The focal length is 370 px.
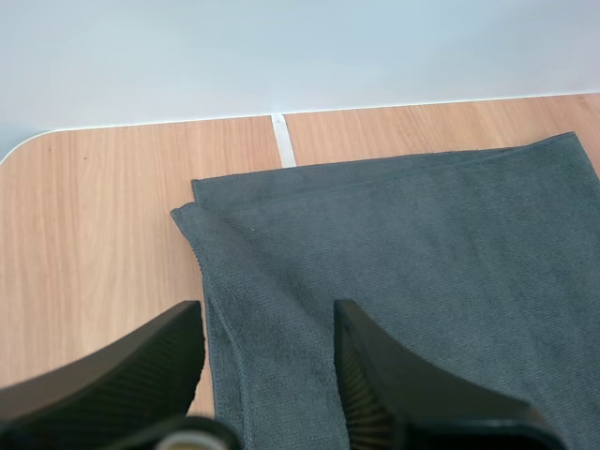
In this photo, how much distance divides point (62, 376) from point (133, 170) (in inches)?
9.45

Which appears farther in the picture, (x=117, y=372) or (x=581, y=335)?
(x=581, y=335)

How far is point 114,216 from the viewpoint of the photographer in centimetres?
26.8

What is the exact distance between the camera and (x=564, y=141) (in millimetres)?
364

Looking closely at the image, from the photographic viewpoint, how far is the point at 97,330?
0.789ft

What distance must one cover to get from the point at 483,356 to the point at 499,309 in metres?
0.040

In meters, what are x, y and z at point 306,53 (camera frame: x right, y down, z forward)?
(0.000, -0.120, 0.259)

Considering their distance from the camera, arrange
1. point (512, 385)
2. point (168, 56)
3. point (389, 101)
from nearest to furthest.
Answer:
point (168, 56) → point (512, 385) → point (389, 101)

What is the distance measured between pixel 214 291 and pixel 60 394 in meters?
0.199

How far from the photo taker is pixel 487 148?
0.350 meters

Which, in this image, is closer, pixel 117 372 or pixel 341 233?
pixel 117 372

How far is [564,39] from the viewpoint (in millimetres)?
303

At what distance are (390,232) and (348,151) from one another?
81 millimetres

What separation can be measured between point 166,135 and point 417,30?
0.208 metres

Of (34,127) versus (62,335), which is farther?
(34,127)

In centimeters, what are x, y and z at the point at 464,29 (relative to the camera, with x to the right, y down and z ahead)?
(11.7, -14.3, 26.7)

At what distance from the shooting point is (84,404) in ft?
0.205

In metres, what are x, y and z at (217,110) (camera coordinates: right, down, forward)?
(-0.074, -0.092, 0.300)

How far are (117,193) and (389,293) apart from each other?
0.219m

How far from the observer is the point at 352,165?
0.313 metres

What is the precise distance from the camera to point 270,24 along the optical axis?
0.229 metres

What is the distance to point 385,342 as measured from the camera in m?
0.083

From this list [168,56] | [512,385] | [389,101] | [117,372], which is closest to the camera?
[117,372]
